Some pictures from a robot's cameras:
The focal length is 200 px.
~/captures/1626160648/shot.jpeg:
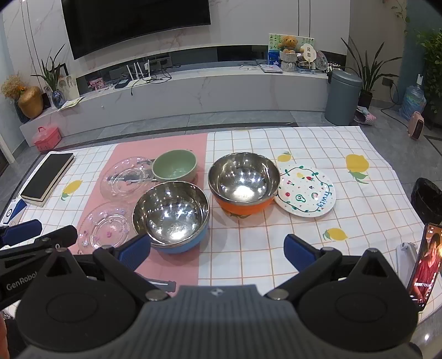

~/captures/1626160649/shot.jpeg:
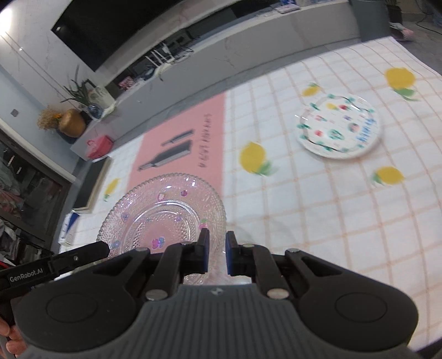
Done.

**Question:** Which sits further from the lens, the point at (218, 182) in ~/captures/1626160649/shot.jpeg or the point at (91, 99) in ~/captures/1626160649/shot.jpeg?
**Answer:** point at (91, 99) in ~/captures/1626160649/shot.jpeg

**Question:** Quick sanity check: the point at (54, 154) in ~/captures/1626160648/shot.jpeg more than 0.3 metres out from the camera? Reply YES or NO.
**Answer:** YES

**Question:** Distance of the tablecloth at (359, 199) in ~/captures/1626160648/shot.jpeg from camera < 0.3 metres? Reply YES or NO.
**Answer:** NO

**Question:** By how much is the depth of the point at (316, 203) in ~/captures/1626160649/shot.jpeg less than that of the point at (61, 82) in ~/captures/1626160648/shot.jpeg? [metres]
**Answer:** 1.166

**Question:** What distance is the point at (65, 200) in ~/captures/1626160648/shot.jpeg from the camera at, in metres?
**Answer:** 0.458

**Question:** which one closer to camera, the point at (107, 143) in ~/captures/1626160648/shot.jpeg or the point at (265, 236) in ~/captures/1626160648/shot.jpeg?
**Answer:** point at (265, 236) in ~/captures/1626160648/shot.jpeg

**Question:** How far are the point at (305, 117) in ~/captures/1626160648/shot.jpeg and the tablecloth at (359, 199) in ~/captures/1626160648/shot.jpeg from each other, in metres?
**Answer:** 1.270

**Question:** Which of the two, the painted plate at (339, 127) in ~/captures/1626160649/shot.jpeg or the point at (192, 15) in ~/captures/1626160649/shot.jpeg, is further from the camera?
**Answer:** point at (192, 15) in ~/captures/1626160649/shot.jpeg

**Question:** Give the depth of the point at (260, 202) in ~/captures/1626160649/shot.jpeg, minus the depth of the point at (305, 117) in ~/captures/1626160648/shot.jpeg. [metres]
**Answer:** -1.164

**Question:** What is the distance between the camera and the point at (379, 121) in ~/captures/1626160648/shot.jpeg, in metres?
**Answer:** 1.423

